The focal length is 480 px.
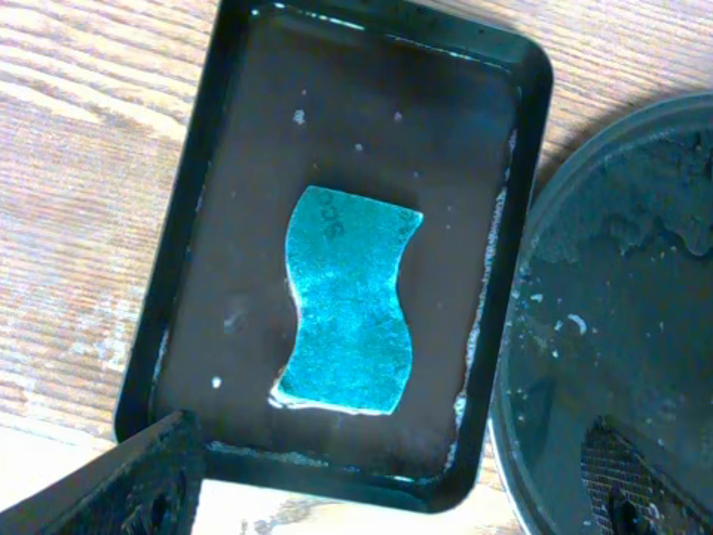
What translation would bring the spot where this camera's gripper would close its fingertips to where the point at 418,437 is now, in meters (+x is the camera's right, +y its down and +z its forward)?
(0.030, 0.068, 0.192)

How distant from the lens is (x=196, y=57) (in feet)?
0.97

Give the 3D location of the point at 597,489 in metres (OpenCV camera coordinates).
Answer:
(0.046, 0.042, 0.087)

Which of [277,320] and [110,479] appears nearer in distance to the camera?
[110,479]

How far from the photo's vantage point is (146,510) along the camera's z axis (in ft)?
0.27

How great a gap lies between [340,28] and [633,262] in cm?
23.9

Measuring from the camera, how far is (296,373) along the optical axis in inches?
10.91

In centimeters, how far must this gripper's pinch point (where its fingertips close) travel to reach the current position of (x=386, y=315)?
18.7

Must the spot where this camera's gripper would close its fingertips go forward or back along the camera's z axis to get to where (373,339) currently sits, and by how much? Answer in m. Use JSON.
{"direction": "forward", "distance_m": 0.183}

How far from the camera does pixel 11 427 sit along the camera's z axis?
276 millimetres

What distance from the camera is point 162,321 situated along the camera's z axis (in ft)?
0.88

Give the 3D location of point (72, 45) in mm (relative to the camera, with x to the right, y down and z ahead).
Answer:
(-163, -128, 290)

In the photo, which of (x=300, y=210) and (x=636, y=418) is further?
(x=636, y=418)

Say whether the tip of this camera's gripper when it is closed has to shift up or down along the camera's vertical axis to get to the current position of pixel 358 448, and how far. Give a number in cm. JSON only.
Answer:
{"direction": "down", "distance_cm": 7.2}

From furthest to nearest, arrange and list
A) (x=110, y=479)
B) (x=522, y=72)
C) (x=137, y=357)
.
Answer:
(x=522, y=72) > (x=137, y=357) > (x=110, y=479)

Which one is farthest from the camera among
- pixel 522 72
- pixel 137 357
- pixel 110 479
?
pixel 522 72

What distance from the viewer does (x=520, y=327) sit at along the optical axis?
0.29 metres

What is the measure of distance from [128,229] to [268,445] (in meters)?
0.15

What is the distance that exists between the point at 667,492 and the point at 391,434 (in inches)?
9.12

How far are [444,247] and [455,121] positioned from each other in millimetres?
80

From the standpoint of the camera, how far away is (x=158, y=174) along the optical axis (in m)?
0.29

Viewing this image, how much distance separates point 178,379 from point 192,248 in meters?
0.07

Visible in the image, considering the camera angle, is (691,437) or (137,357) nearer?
(137,357)

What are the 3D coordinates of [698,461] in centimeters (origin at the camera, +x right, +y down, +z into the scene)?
(22.7, 12.9, 30.0)

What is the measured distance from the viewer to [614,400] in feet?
0.98

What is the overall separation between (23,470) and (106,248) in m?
0.13

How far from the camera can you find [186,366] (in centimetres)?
27.8
